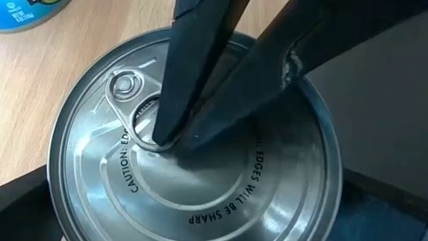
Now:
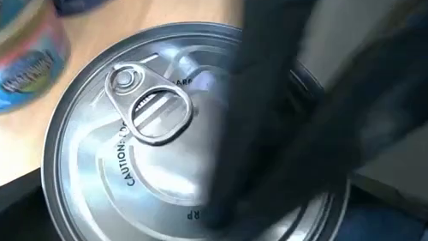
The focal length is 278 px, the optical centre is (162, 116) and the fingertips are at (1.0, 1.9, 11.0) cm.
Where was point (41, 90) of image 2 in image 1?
[61, 2]
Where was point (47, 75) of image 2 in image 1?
out of view
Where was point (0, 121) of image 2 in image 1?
[23, 39]
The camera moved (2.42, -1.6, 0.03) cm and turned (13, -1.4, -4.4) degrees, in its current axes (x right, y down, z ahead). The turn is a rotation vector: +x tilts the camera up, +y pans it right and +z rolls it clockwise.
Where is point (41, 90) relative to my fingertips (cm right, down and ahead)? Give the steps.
Match in image 1: (61, 2)
Lens distortion: small
Without the rotation = (61, 2) rotated by (-13, 1.4, 4.4) degrees = (81, 65)
Shift in x = 81 − 41 = 40 px
Pixels from centre = 81 − 162 = -81 px
Depth = (focal length × move right − pixels from centre × move ahead) ÷ shift = (278 × 2.42 − (-81) × 0.03) ÷ 40 = (672.76 − (-2.43)) ÷ 40 = 675.19 ÷ 40 = 16.9 cm
Right of the camera = (x − centre x) × depth ÷ focal length = (41 − 162) × 16.9 ÷ 278 = -7.4 cm
Down from the camera = (y − centre y) × depth ÷ focal length = (90 − 116) × 16.9 ÷ 278 = -1.6 cm
Offset = (right, down, depth) − fingertips = (-7.4, -1.6, 16.9) − (1.0, 1.9, 11.0) = (-8.4, -3.5, 5.9) cm
Would the fingertips close on that exact spot? no
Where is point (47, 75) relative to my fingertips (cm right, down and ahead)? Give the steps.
Match in image 1: out of view, so can't triangulate
Depth ≈ 16.1 cm
Right of the camera = (x − centre x) × depth ÷ focal length = (47 − 162) × 16.1 ÷ 278 = -6.7 cm
Down from the camera = (y − centre y) × depth ÷ focal length = (75 − 116) × 16.1 ÷ 278 = -2.4 cm
Offset = (right, down, depth) − fingertips = (-6.7, -2.4, 16.1) − (1.0, 1.9, 11.0) = (-7.7, -4.3, 5.1) cm
Would the fingertips close on that exact spot? no
